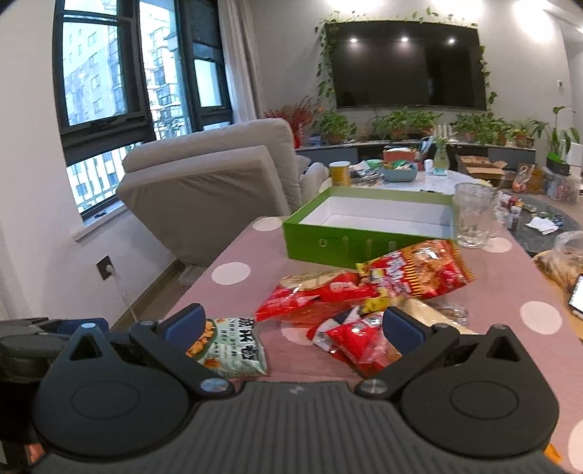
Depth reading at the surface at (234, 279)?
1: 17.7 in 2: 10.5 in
1
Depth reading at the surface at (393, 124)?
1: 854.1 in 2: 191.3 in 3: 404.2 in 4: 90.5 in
4
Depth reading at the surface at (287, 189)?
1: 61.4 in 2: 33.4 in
2
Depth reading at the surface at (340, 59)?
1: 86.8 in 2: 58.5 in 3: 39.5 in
1
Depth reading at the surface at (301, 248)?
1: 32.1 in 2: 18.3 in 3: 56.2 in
2
